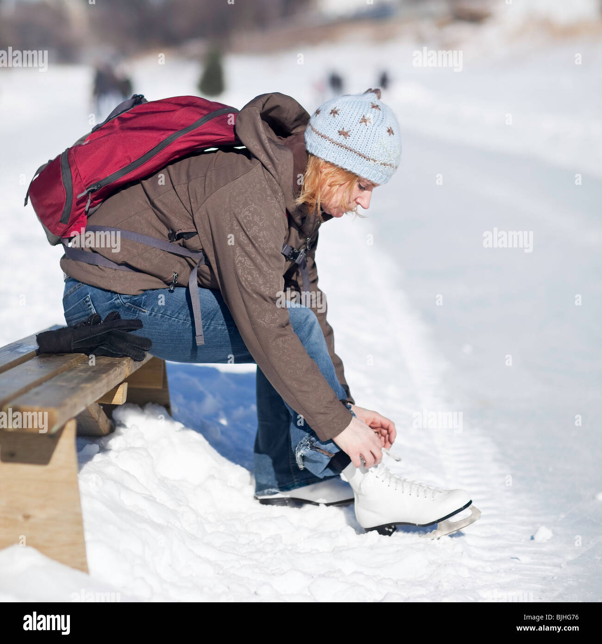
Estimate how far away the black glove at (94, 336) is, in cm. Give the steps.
Endpoints: (36, 335), (151, 344)
Real size ≈ 35.0 cm
Size in the image = √((151 - 36)² + (344 - 335)²) = 115 px
Focal length ≈ 670 px
Distance from the camera = focal length × real size / size in the image = 670 × 35.0 / 115 = 203.9 cm
